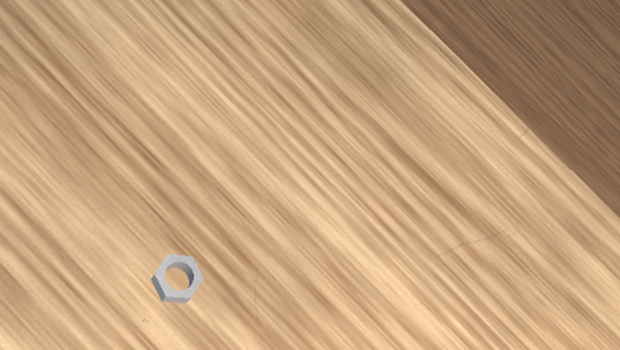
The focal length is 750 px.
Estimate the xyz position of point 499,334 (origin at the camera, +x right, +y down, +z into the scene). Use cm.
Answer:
(6.4, 5.4, 25.7)

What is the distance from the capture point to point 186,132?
244 mm

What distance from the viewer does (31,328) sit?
203 millimetres

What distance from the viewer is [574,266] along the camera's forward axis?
280 millimetres

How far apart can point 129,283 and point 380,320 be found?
8.2 centimetres

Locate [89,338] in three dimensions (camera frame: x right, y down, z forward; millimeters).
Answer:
(-63, 46, 208)

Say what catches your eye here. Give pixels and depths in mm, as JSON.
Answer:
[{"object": "nut", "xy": [186, 268], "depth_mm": 222}]

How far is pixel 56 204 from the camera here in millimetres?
219

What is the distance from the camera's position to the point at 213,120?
24.9 cm

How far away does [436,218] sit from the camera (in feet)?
0.87

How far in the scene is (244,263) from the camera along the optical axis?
234 millimetres

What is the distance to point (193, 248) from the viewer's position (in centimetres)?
22.9
